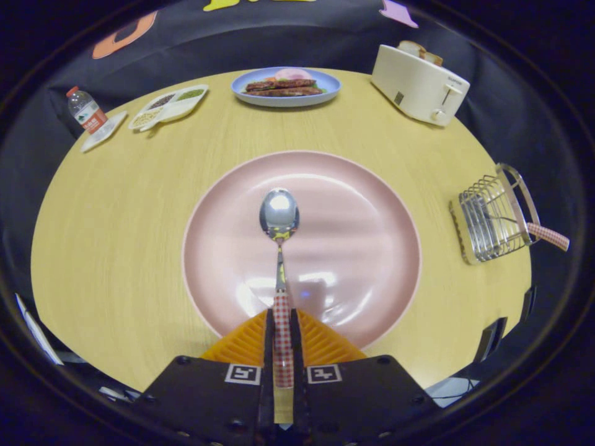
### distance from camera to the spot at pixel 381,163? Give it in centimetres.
22.8 centimetres

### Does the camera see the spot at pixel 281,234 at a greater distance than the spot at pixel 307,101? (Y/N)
N

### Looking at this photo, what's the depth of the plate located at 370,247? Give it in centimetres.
17.1 centimetres

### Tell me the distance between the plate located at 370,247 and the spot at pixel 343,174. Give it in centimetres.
8.6 centimetres

